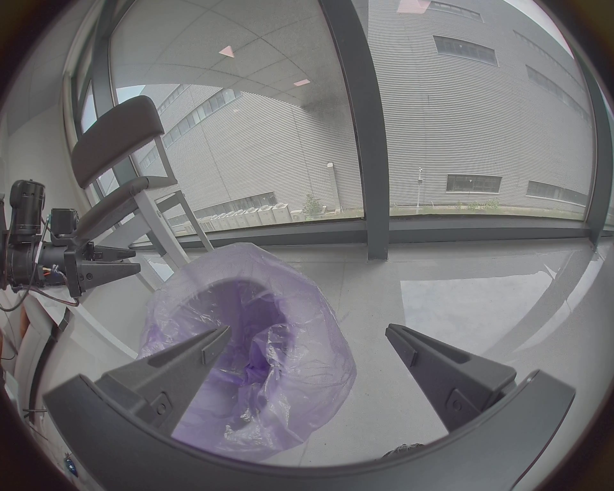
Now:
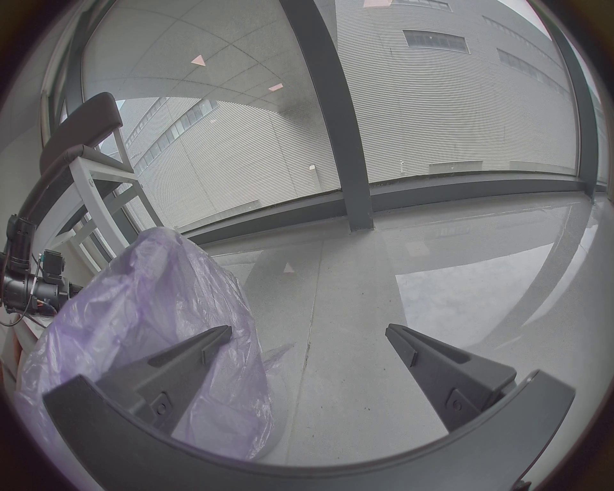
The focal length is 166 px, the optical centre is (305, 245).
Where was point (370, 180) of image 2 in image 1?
[390, 215]
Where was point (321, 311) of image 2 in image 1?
[341, 325]
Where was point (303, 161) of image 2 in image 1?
[334, 191]
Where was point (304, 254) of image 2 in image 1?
[329, 275]
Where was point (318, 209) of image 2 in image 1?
[343, 235]
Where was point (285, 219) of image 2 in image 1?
[313, 239]
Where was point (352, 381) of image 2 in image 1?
[359, 375]
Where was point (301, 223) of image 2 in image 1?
[326, 244]
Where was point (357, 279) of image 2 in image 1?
[370, 303]
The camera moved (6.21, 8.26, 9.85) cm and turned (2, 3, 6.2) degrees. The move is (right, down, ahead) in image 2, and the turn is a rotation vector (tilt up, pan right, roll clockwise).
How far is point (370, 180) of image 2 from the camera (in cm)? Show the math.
In image 1: (390, 215)
Lens distortion: too large to triangulate
Depth by eye: about 48.6 cm
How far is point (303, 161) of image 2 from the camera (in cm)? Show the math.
In image 1: (334, 191)
Lens distortion: too large to triangulate
Depth by eye: about 48.7 cm
